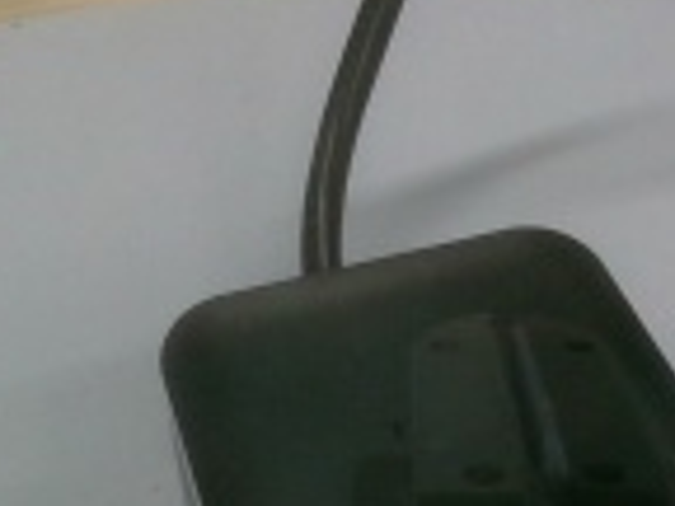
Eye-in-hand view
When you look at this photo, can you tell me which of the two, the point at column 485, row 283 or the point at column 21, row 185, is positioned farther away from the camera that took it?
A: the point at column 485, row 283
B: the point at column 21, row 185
B

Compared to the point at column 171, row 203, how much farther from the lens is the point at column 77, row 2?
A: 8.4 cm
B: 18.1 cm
A

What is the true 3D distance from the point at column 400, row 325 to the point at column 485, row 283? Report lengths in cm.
1.5 cm

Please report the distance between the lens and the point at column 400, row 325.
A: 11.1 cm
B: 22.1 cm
A

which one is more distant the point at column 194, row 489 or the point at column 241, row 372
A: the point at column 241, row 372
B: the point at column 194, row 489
A

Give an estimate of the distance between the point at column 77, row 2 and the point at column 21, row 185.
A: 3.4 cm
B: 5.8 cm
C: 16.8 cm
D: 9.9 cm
D

